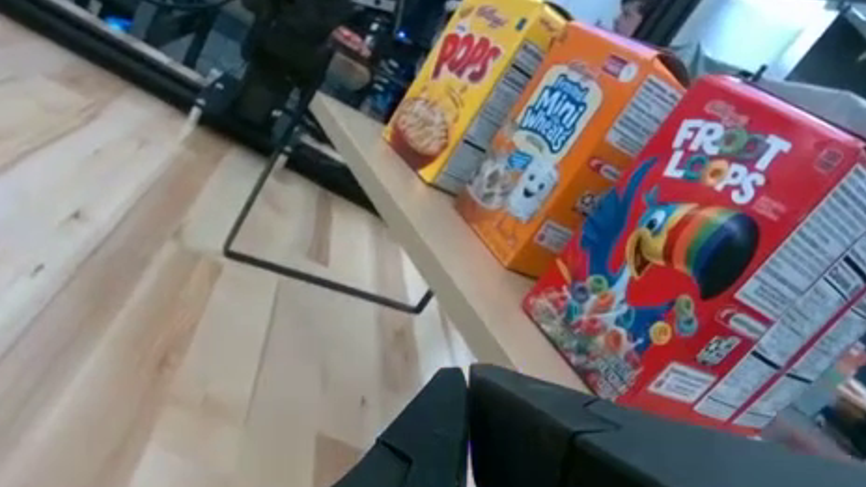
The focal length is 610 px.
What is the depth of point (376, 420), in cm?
42.3
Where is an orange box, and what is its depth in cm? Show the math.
Position in the image: (603, 90)
Opposite edges: (485, 240), (639, 43)
Apparent size = sqrt((639 - 485)^2 + (240 - 43)^2) = 250 px
Real size: about 12.4 cm
Depth = focal length * real size / apparent size = 610 * 12.4 / 250 = 30.3 cm
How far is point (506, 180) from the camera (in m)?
0.340
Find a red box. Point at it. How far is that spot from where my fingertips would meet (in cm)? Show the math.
Where the fingertips would meet: at (464, 394), depth: about 11.0 cm
Red box: at (684, 305), depth: about 22.7 cm
Ahead = object depth - fingertip depth = 22.7 - 11.0 = 11.7 cm
Right of the fingertips: about 9.4 cm
Down from the fingertips: about -1.3 cm
Straight-line distance = sqrt(ahead^2 + right^2 + down^2) = sqrt(11.7^2 + 9.4^2 + (-1.3)^2) = 15.1 cm
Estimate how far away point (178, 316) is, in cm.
39.8
